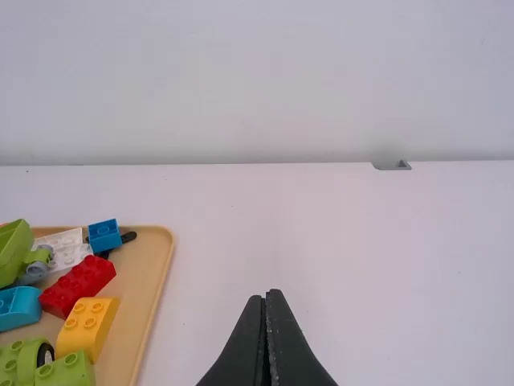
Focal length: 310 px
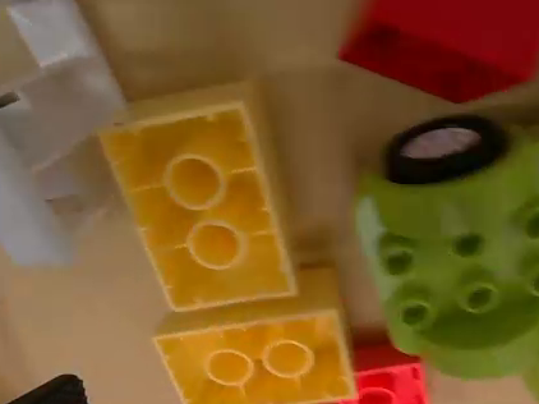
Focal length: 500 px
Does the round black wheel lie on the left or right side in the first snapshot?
left

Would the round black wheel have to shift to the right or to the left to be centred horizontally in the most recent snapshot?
left

